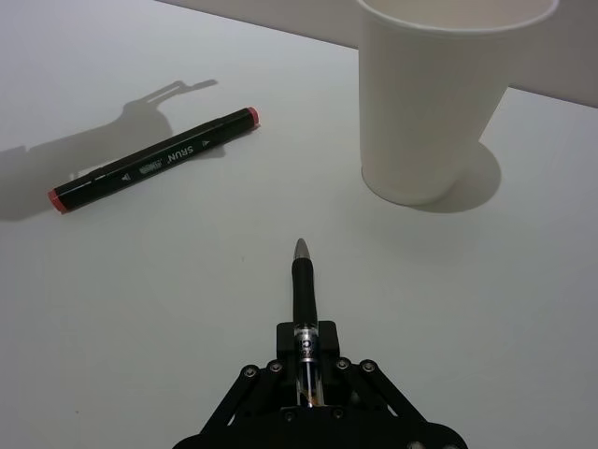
Need depth of the pen holder at (439, 104) from the camera. Measure in metres.

0.175 meters

How far does the camera sit from the black marker at (154, 162)? Measure in metres.

0.261 meters

is the surface at (263, 230) more distant from the lens than the white table at (141, 310)

yes

Figure out whether the surface at (505, 118) or the surface at (78, 264) is nearer the camera.

the surface at (78, 264)

Find the real distance, not the image one, between the white table at (141, 310) and the pen holder at (439, 104). Measure in metres.

0.189 meters

Need depth of the surface at (341, 58) from the camera. Measure in metres.

0.375 meters

From the camera, how far is the surface at (500, 333)? Measure in metres.

0.191 meters

